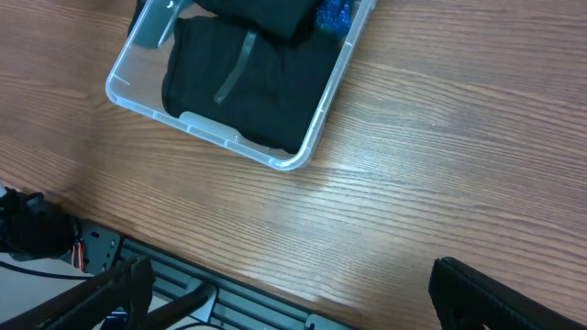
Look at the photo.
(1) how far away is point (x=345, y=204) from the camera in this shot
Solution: ~42 cm
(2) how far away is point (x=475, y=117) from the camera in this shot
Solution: ~41 cm
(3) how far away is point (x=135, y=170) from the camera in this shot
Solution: ~50 cm
